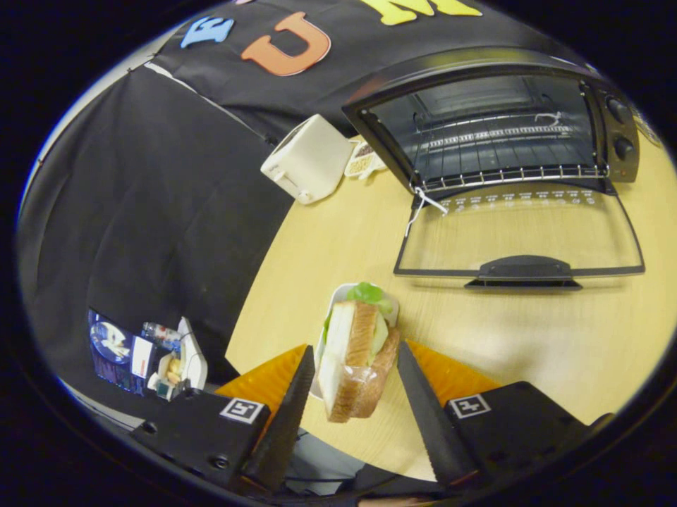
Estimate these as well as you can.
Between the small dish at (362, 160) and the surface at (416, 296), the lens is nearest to the surface at (416, 296).
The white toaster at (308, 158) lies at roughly 42.5 cm from the camera.
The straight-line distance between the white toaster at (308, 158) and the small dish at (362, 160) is 13.3 cm.
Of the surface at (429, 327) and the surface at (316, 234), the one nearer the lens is the surface at (429, 327).
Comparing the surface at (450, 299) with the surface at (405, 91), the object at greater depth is the surface at (450, 299).
